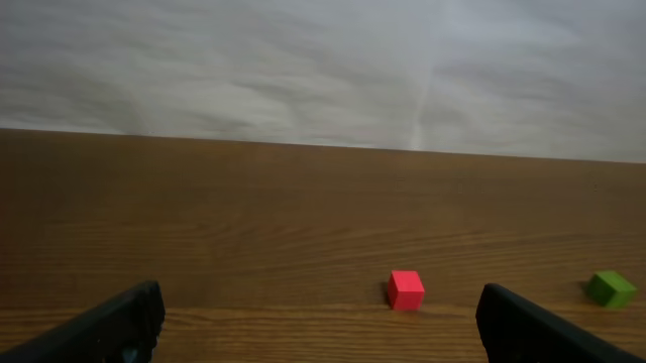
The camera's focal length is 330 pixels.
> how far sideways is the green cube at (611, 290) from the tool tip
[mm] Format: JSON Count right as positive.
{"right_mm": 295}
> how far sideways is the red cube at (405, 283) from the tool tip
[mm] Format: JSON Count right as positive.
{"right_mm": 74}
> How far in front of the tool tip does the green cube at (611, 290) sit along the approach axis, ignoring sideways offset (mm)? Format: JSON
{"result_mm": 200}
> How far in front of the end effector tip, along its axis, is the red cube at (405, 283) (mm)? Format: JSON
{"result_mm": 169}
